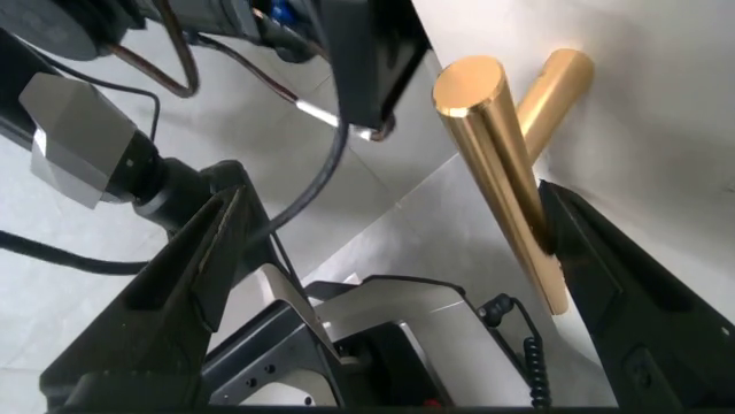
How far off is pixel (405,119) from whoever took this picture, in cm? Approximately 79.0 cm
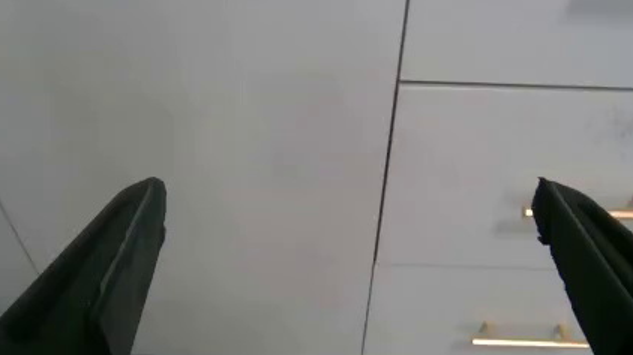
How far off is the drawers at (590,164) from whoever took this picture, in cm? Approximately 50.6 cm
